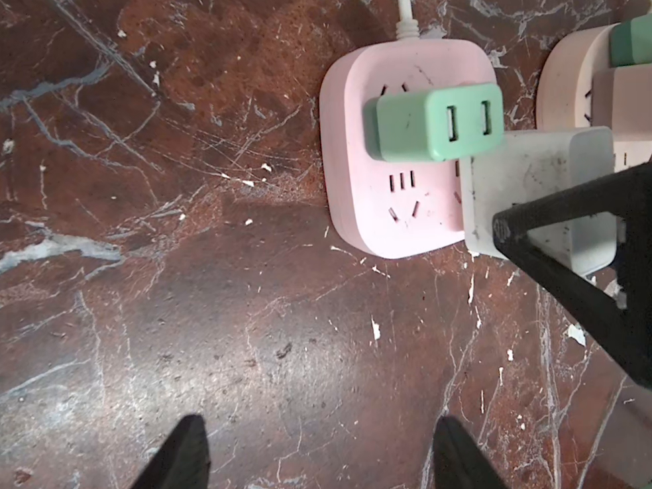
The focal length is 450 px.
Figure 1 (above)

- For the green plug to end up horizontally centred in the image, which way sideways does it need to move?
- Left
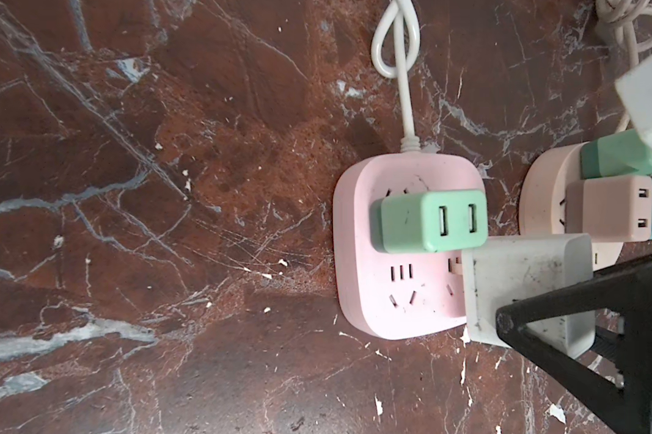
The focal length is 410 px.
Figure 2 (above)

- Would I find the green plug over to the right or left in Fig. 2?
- Right
